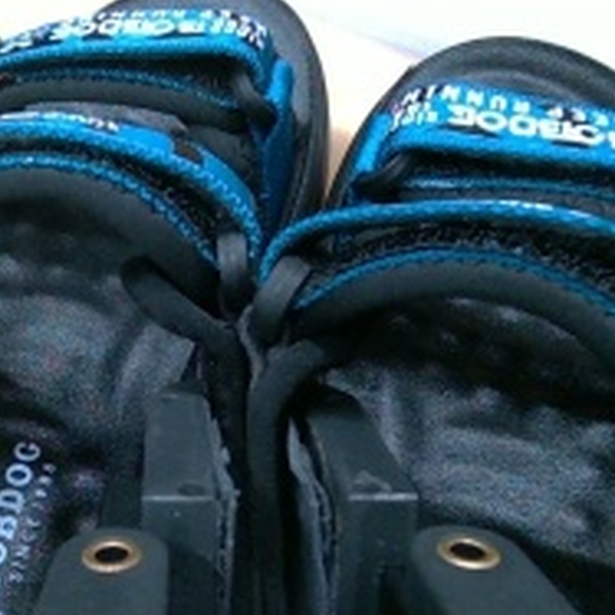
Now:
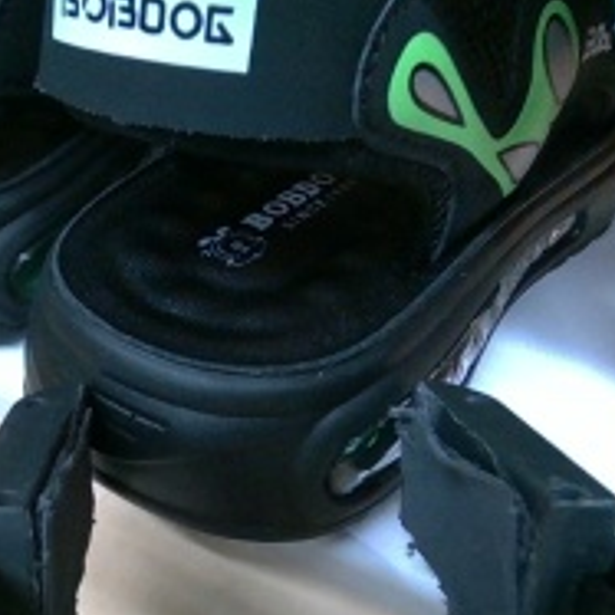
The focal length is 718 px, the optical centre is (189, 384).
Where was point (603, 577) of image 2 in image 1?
on the gripper
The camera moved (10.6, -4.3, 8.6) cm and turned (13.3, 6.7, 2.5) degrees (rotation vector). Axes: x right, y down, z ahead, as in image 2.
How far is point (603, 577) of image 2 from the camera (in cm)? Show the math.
Match in image 1: it moves with the camera, so can't triangulate
Depth by eye ≈ 6.8 cm
